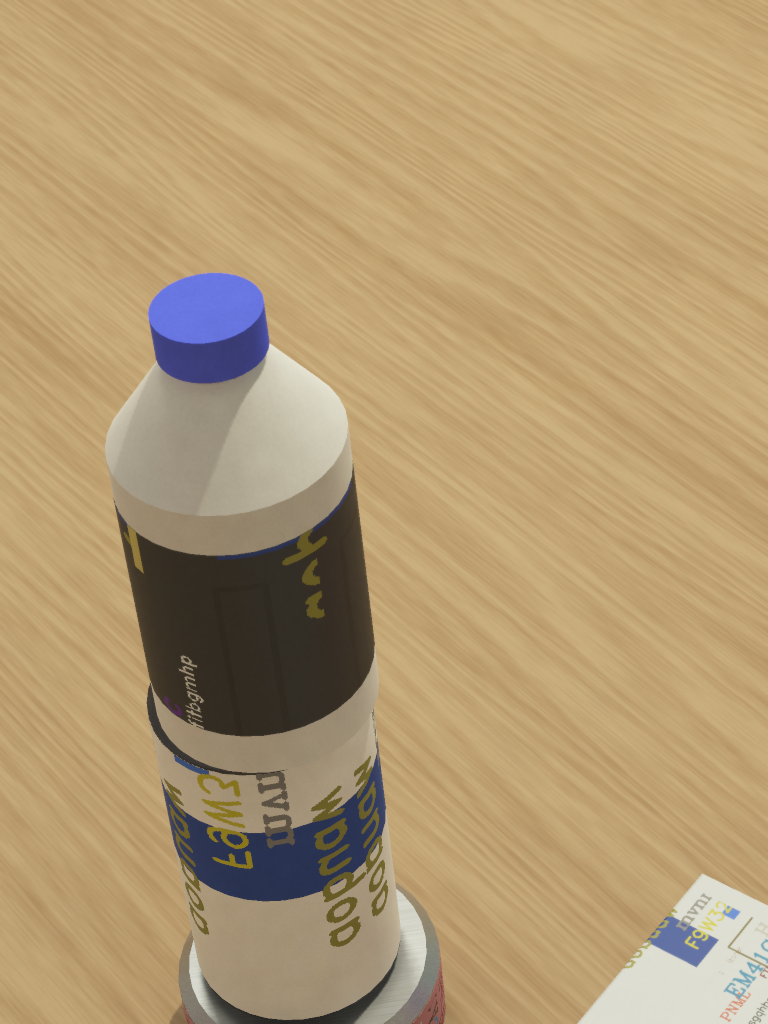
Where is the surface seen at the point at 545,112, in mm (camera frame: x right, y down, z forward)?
(77, -192, 1280)

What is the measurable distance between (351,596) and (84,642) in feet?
1.036

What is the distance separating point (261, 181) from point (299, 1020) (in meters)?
0.527

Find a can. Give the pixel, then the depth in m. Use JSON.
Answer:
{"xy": [285, 876], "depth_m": 0.790}

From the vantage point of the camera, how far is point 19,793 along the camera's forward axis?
3.190 feet

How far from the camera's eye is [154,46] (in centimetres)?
135.5

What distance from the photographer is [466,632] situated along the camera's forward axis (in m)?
1.016

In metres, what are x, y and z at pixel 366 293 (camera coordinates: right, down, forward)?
(-0.008, -0.097, 1.183)

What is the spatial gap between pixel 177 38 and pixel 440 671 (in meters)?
0.485

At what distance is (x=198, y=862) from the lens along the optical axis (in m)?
0.799

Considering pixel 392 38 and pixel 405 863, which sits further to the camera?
pixel 392 38

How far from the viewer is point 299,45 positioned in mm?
1344

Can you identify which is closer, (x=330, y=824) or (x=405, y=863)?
(x=330, y=824)

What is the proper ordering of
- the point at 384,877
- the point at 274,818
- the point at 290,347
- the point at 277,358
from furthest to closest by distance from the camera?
the point at 290,347, the point at 384,877, the point at 274,818, the point at 277,358

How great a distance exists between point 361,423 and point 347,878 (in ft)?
1.135

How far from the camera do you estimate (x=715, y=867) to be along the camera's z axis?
0.918 metres

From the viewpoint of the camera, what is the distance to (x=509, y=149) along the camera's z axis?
1.259m

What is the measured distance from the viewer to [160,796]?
965 mm
